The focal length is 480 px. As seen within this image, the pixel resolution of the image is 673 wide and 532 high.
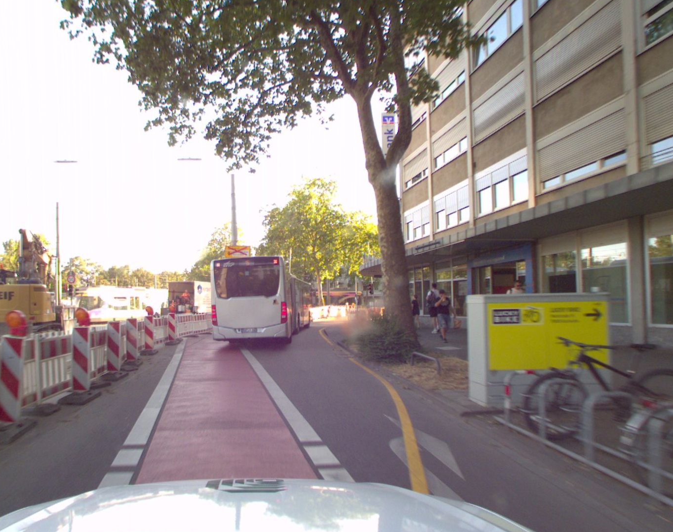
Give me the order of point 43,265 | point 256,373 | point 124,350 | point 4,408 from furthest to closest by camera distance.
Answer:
1. point 43,265
2. point 124,350
3. point 256,373
4. point 4,408

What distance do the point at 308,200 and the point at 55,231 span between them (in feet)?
76.6

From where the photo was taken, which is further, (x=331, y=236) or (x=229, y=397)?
(x=331, y=236)

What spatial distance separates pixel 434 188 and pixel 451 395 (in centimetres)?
1742

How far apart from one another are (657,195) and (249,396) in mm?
8786

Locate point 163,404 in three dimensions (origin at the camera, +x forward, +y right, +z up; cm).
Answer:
(679, -265, -208)

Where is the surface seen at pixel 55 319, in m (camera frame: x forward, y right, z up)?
(16.73, -10.99, -2.03)

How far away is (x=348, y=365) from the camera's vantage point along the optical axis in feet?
38.1

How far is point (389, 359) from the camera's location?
11400 mm

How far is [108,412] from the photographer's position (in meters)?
6.20

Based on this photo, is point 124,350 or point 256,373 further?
point 124,350

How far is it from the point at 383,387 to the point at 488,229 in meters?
7.41

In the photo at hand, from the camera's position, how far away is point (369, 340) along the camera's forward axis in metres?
12.1

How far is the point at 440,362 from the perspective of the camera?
36.9ft

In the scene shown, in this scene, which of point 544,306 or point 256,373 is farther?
point 256,373

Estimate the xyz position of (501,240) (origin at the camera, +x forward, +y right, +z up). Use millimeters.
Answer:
(16326, 4864, 738)

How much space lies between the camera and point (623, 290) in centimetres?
1393

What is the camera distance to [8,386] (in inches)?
193

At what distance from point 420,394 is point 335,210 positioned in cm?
4109

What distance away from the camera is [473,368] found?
7.26 meters

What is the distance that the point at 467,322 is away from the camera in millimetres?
7406

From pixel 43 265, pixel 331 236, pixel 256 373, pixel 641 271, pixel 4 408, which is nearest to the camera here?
pixel 4 408

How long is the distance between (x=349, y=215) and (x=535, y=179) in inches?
1252
